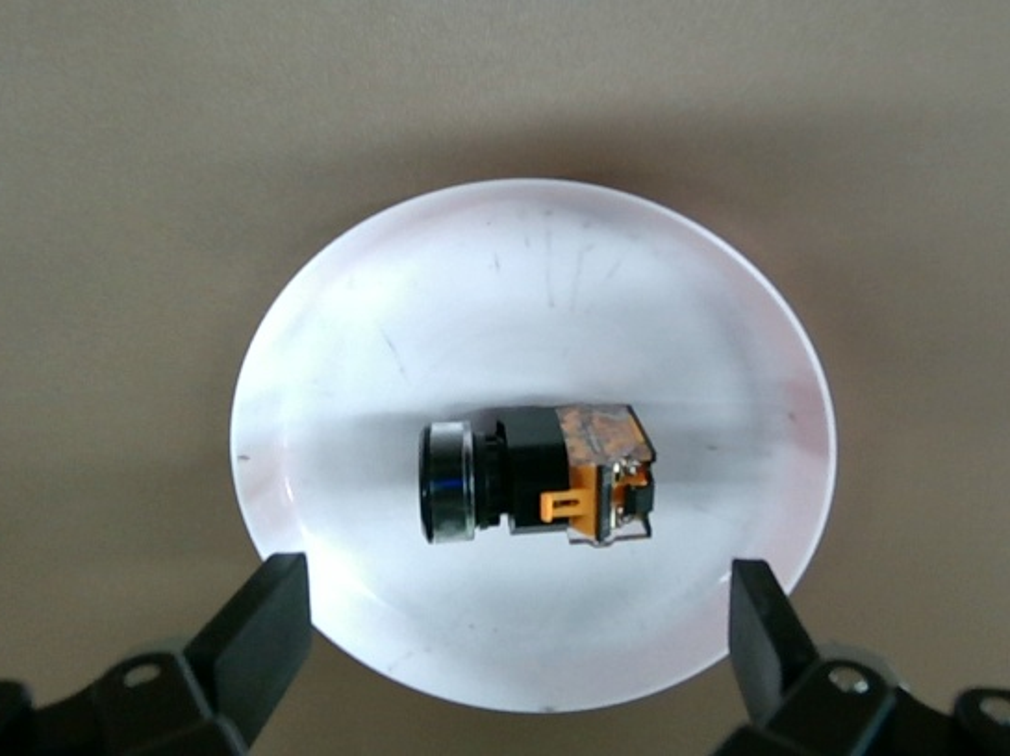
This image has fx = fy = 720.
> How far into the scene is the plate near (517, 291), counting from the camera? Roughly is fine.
Approx. 9 in.
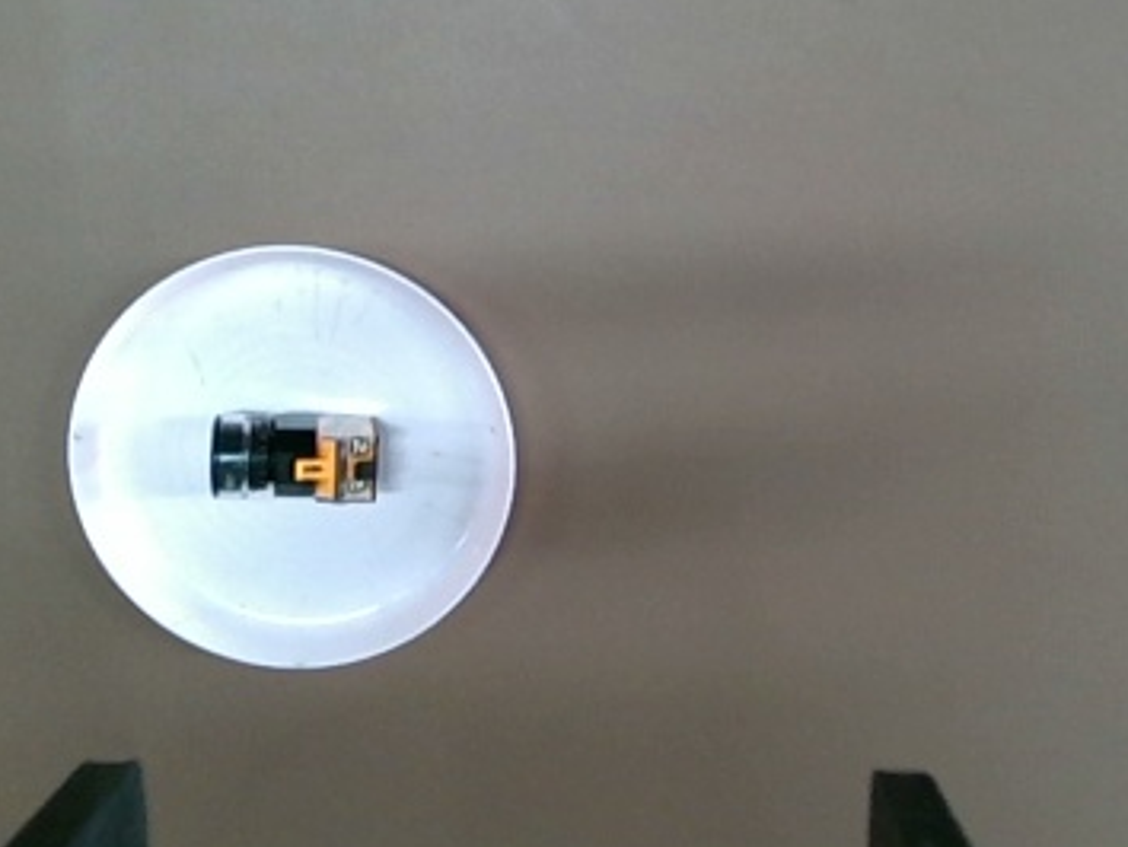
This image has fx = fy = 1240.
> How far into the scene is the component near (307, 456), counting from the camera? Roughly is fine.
Approx. 20 in.
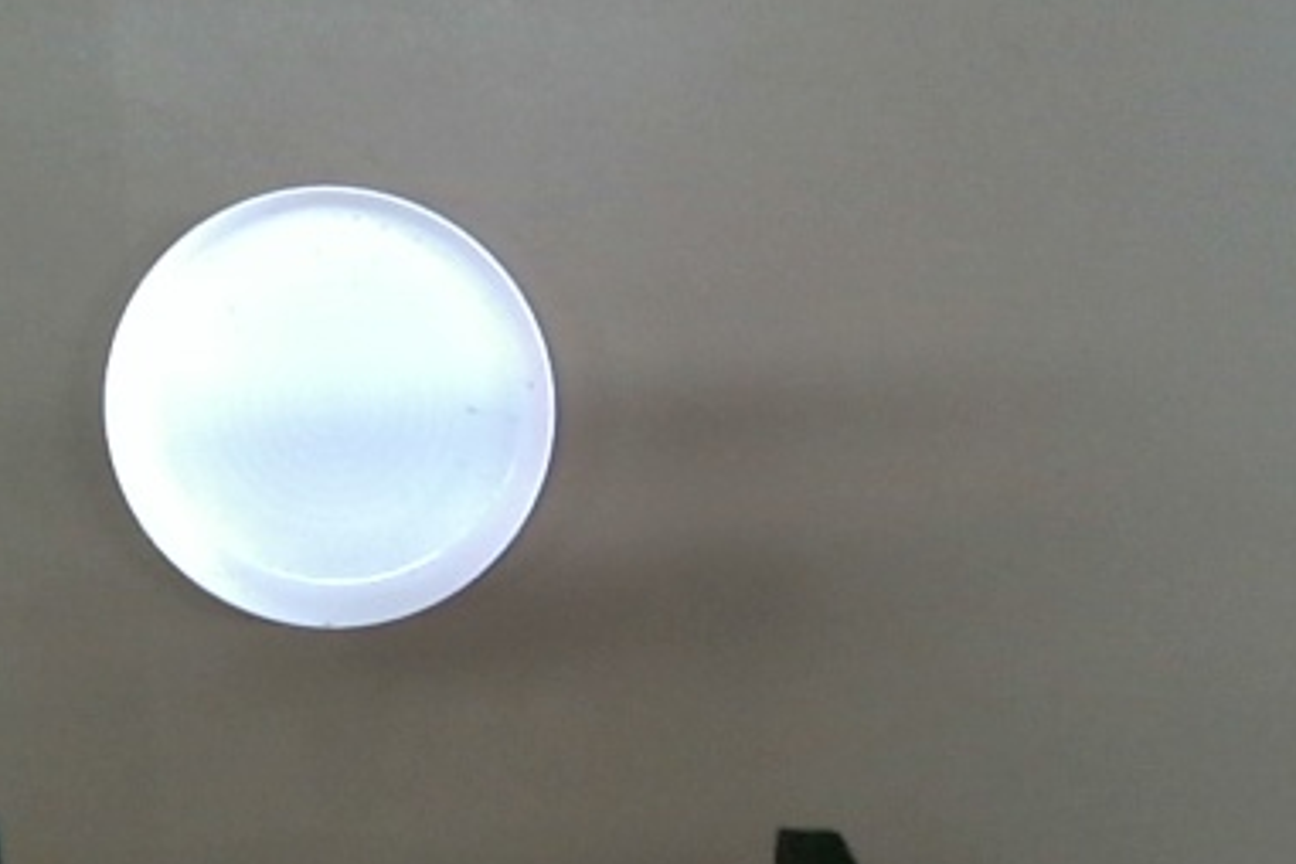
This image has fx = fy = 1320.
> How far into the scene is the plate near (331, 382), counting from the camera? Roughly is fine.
Approx. 22 in.
